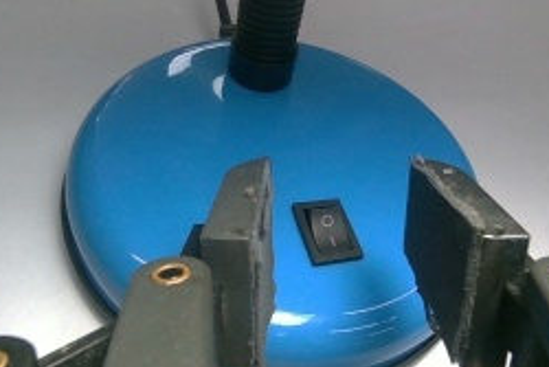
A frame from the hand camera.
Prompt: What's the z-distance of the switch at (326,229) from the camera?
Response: 13.4 centimeters

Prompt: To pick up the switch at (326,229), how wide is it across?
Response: 1.4 centimeters

